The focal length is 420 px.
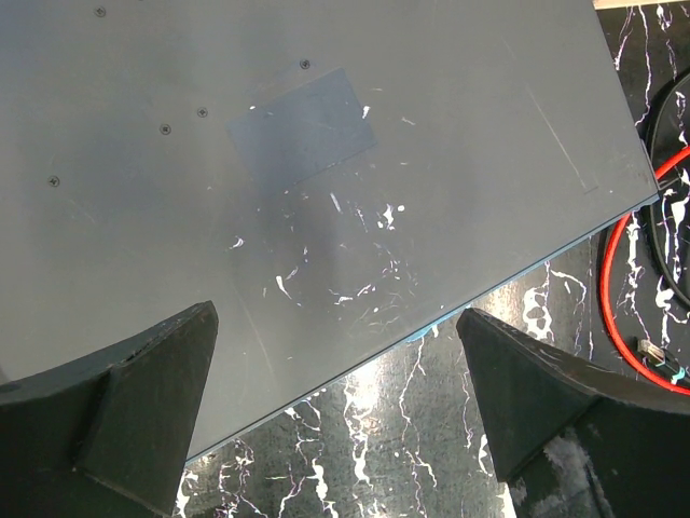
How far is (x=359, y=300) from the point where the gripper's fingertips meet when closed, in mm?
125

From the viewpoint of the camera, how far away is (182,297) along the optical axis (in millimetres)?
253

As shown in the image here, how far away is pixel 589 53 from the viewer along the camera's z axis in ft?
0.934

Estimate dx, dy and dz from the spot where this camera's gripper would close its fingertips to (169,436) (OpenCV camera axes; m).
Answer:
(-0.044, 0.026, -0.041)

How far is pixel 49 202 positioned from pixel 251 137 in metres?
0.120

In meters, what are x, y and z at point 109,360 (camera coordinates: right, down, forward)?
(-0.051, 0.021, 0.090)

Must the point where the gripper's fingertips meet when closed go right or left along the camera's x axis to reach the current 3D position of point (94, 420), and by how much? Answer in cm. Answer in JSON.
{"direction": "left", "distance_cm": 4.3}

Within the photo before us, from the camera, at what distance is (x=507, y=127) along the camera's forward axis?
0.919 feet

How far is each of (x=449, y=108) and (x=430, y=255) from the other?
9.6 cm

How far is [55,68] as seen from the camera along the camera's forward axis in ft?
0.752

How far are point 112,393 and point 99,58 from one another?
0.227 meters

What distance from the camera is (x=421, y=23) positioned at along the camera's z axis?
263 mm

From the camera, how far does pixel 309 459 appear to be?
1.063 feet

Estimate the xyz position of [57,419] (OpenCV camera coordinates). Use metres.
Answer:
(-0.045, 0.024, 0.065)

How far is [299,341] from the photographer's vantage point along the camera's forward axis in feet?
0.884

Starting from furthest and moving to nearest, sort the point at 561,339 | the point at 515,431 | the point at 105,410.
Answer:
1. the point at 561,339
2. the point at 515,431
3. the point at 105,410

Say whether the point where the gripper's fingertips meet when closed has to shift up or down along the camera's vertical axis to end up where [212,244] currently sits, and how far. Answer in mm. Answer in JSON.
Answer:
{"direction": "up", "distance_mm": 31}

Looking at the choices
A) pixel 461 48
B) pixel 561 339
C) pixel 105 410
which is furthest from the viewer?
pixel 561 339

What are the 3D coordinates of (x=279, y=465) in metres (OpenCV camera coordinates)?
(-0.051, 0.155, 0.320)

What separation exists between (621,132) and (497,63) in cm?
10.6

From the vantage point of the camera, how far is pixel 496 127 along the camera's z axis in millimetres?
279

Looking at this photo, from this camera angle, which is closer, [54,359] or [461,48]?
[54,359]

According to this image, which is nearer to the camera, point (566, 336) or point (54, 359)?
point (54, 359)

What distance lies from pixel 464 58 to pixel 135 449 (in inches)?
10.92

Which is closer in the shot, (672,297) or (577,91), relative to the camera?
(577,91)

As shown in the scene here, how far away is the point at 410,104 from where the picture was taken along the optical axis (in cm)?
26.7

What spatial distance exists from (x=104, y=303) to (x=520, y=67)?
0.302m
